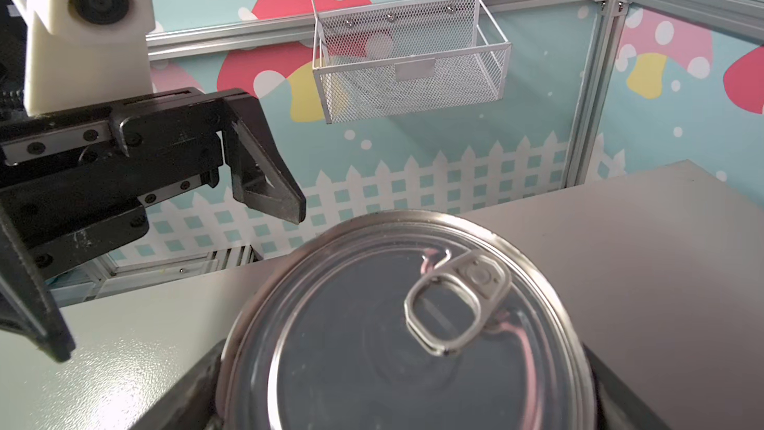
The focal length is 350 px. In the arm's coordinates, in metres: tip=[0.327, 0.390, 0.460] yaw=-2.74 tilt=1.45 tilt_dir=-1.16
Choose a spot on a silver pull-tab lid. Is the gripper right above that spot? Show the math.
Silver pull-tab lid: at (472, 274)
Spot straight below the gripper: (396, 364)
Offset right in the picture ~ 0.022 m
Offset up in the picture ~ 0.010 m
Picture right, in the arm's axes = (cos(yaw), sin(yaw)) = (cos(-2.74), sin(-2.74)) = (-0.920, -0.391)
Picture up, in the arm's axes = (-sin(yaw), cos(yaw)) = (0.391, -0.920)
Move = offset right * picture right + offset up * picture up = 0.022 * (-0.920, -0.391) + 0.010 * (0.391, -0.920) = (-0.016, -0.018) m
Goal = tip + move = (0.327, 0.390) + (-0.016, -0.018) = (0.311, 0.372) m
Distance to move = sqrt((-0.016)**2 + (-0.018)**2) = 0.024 m
Lined up (within 0.02 m)? 0.024 >= 0.02, so no
